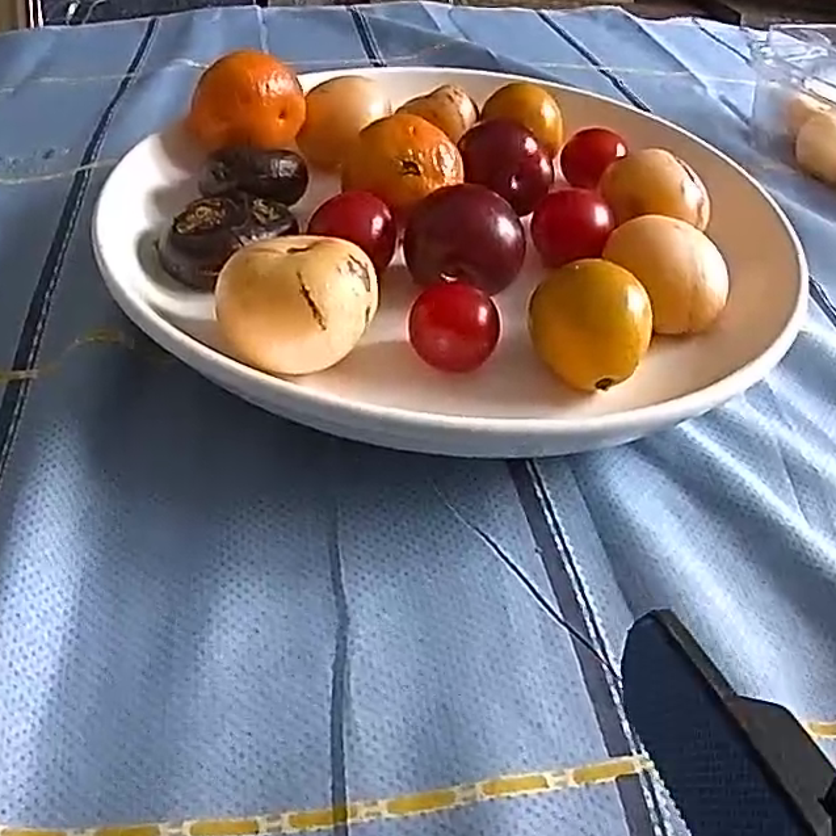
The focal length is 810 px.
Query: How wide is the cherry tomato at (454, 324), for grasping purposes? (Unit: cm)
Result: Probably around 2.7 centimetres.
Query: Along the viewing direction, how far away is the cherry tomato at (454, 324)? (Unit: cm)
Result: It's roughly 22.7 centimetres from the lens.
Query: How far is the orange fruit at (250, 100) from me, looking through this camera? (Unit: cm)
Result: 30.4 centimetres, roughly.
